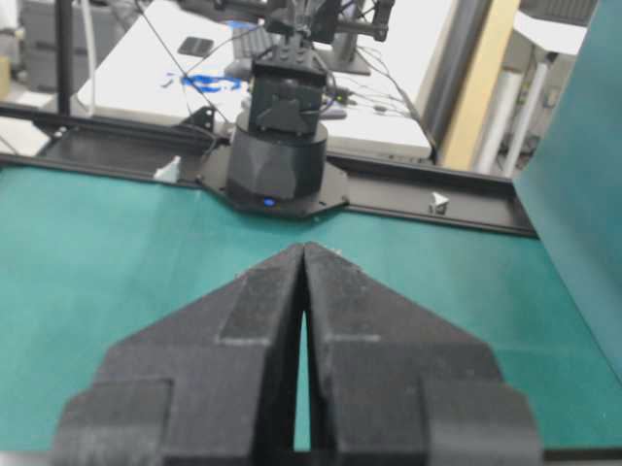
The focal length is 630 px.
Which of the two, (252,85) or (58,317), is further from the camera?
(252,85)

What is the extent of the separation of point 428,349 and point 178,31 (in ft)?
4.836

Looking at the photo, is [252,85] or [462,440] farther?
[252,85]

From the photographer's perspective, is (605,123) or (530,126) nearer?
(605,123)

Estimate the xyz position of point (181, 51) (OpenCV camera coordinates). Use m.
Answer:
(-0.257, -0.393, 1.301)

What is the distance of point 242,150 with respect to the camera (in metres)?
0.767

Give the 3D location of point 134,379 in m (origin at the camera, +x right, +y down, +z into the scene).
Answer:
(-0.022, 0.017, 0.080)

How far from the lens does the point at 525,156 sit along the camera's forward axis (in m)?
2.139

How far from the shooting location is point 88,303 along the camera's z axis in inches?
22.46

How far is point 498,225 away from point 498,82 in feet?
4.674

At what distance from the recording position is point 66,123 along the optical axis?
0.891 meters

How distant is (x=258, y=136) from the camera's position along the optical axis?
75.3 centimetres

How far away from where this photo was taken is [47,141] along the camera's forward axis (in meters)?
0.856

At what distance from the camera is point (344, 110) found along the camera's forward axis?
117.0cm

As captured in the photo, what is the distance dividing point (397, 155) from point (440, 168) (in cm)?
18.9

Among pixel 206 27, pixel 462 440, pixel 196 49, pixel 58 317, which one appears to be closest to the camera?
pixel 462 440

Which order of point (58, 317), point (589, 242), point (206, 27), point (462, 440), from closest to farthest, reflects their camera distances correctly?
1. point (462, 440)
2. point (58, 317)
3. point (589, 242)
4. point (206, 27)

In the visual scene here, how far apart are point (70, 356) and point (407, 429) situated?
483 mm

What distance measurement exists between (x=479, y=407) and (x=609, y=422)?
56.2 centimetres

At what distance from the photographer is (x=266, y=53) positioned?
29.49 inches

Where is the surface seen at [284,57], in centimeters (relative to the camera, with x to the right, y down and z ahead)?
(-2.5, -21.6, 73.8)

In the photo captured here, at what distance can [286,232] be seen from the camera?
0.744 m

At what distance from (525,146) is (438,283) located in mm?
1617
